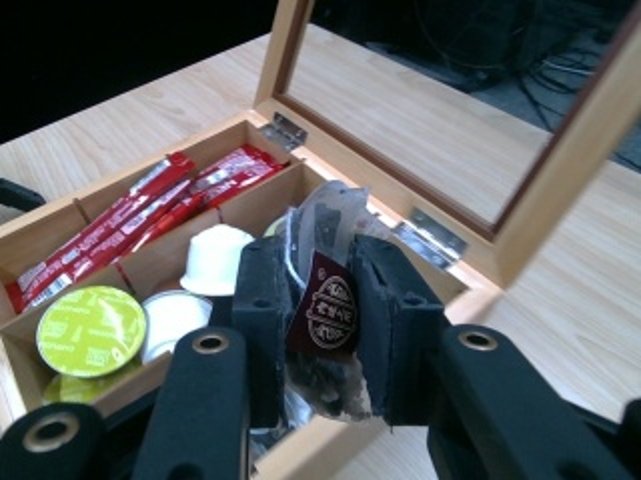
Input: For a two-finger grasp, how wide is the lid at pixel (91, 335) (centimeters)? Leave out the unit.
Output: 5.4
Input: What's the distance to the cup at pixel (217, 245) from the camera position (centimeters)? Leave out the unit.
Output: 25.4
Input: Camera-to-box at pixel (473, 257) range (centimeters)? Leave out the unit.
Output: 23.0
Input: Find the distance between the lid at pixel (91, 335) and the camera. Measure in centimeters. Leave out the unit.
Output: 22.5
